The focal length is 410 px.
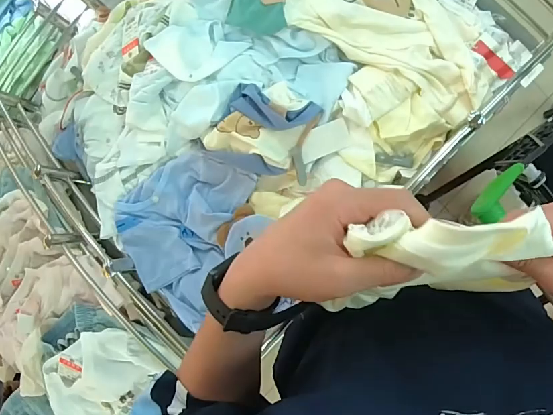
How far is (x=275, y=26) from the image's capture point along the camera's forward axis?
23.54 inches

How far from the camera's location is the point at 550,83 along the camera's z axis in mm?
1343

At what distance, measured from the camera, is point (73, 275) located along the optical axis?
0.642m

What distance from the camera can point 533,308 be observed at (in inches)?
12.69

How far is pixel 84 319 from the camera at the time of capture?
0.606 metres

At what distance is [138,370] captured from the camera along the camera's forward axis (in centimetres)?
61.1

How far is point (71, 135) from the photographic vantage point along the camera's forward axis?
70.3cm

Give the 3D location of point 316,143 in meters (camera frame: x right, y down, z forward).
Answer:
(0.059, -0.095, 0.615)

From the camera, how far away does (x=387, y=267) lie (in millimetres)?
252

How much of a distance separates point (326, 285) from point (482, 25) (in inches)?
24.03

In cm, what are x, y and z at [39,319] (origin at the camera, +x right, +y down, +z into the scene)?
(-44.1, 17.5, 63.4)

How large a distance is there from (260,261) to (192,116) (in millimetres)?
399

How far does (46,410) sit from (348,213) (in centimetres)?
75.6

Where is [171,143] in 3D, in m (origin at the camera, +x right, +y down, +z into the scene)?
(-0.172, -0.104, 0.645)

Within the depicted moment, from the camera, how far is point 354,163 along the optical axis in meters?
0.612

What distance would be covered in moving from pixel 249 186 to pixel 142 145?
196 mm
